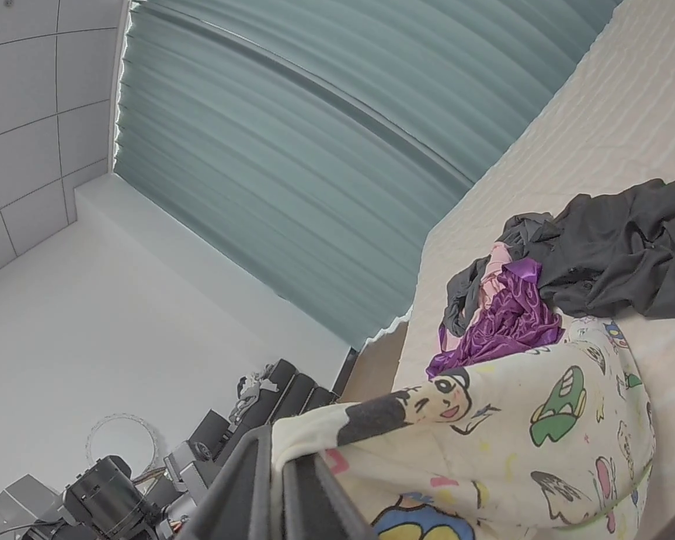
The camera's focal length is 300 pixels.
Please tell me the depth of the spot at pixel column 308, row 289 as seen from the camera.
around 238.4 centimeters
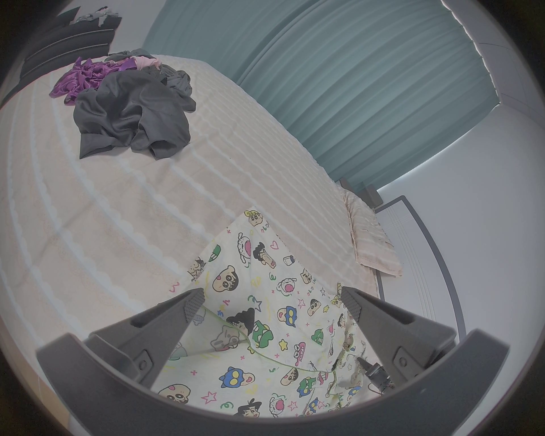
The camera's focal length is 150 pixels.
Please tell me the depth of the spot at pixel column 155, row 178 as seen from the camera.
around 21.9 centimeters
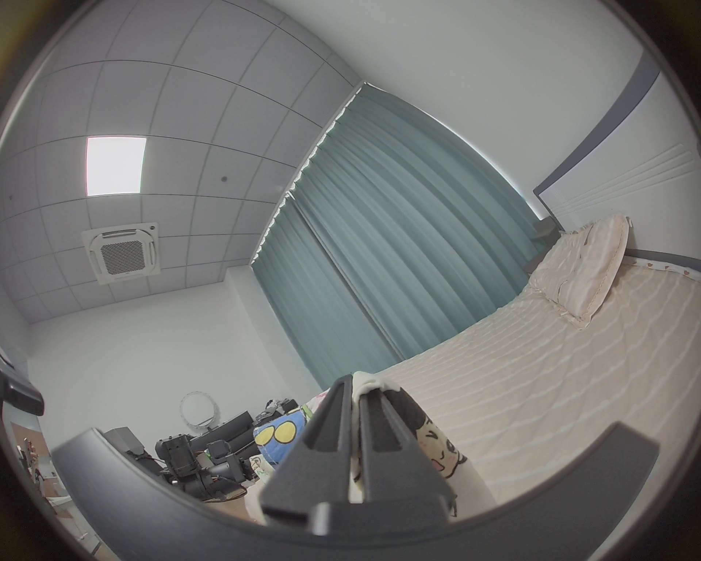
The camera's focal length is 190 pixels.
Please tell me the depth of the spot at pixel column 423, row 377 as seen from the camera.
around 98.5 centimeters
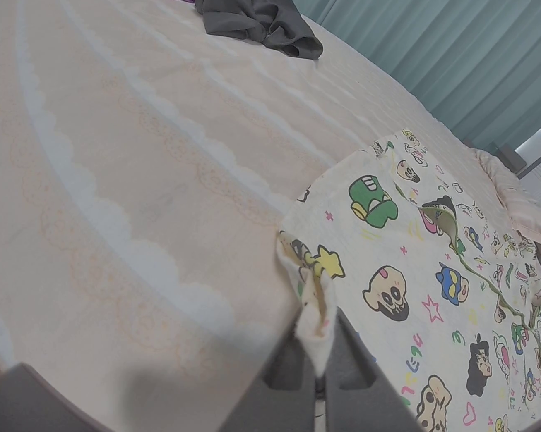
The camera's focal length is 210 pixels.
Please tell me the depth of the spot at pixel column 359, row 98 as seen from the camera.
around 34.2 centimeters
